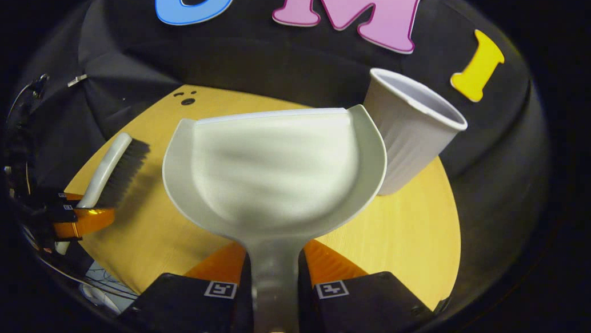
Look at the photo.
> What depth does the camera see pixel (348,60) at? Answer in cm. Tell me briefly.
That's 35.9 cm.
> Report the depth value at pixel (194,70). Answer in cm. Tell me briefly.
Maybe 47.3 cm.
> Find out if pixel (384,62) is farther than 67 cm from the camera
no
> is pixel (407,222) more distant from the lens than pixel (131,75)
no
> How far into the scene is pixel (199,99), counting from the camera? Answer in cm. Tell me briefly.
I'd estimate 48.6 cm.
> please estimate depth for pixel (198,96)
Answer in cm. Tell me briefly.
It's about 49.6 cm away.
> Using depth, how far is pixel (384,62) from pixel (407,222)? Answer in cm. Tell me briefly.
Straight line: 41.0 cm.
